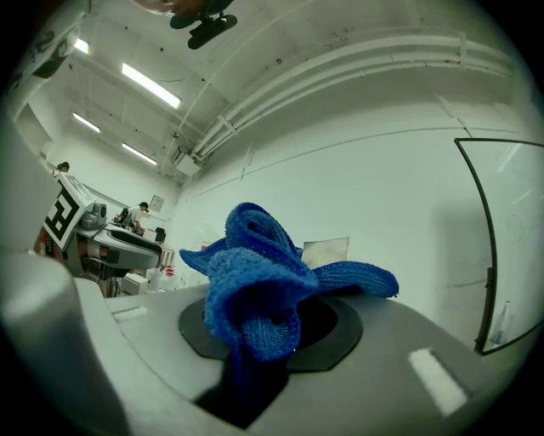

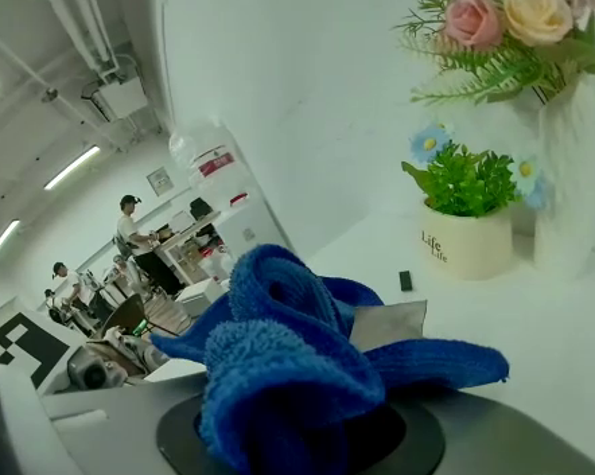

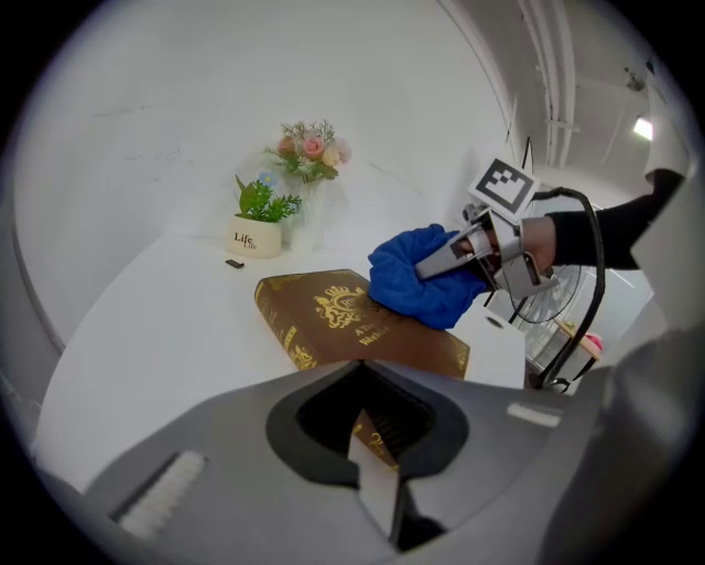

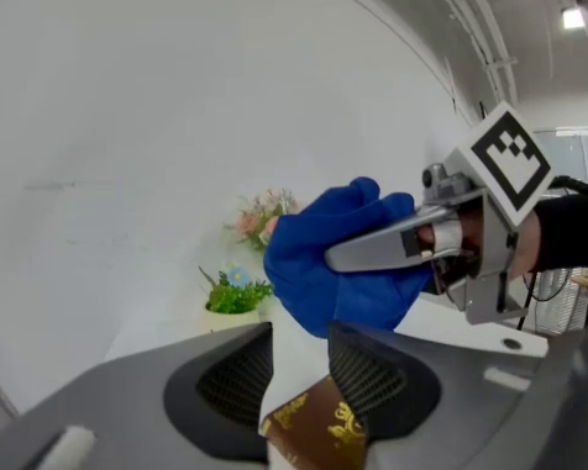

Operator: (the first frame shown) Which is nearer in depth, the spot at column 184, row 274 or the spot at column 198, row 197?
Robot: The spot at column 184, row 274.
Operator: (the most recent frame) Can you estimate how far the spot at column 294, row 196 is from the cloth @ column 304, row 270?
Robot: About 1.2 feet.
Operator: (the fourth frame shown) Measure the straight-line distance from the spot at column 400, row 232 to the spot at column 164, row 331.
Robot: About 1.5 feet.
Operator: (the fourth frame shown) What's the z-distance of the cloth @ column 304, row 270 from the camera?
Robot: About 0.5 feet.
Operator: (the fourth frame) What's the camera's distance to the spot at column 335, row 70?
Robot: About 1.7 feet.
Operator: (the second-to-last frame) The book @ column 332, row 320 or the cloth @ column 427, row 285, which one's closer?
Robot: The book.
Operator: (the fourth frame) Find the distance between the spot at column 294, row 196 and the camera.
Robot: About 1.6 feet.
